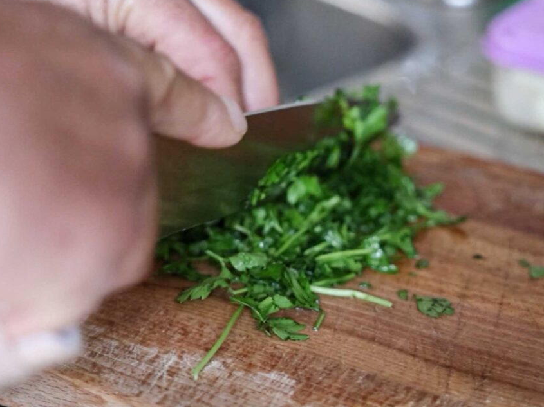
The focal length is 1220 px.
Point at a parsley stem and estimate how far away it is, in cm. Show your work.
Pixel: (351, 295)
Edges: (311, 287), (393, 304)
Size in the image = sqrt((393 - 311)^2 + (304 - 287)^2) = 84 px
Real size: about 4.4 cm
Distance from the camera = focal length * real size / size in the image = 1220 * 4.4 / 84 = 63.9 cm
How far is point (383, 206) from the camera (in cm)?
69.6
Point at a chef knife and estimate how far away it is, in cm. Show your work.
Pixel: (228, 166)
Edges: (159, 206), (318, 105)
Size in the image = sqrt((318 - 159)^2 + (206 - 105)^2) = 188 px
Real size: about 10.1 cm
Distance from the camera = focal length * real size / size in the image = 1220 * 10.1 / 188 = 65.5 cm
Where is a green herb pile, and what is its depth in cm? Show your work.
Pixel: (315, 226)
Edges: (178, 300), (410, 150)
Size in the image = sqrt((410 - 178)^2 + (300 - 150)^2) = 276 px
Real size: about 15.2 cm
Distance from the camera = focal length * real size / size in the image = 1220 * 15.2 / 276 = 67.2 cm
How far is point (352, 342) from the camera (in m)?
0.612
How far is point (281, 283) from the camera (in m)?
0.632
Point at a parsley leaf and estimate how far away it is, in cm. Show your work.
Pixel: (434, 306)
Edges: (414, 300), (454, 310)
Size in the image = sqrt((454 - 414)^2 + (310 - 300)^2) = 41 px
Real size: about 2.2 cm
Distance from the camera = focal length * real size / size in the image = 1220 * 2.2 / 41 = 65.5 cm
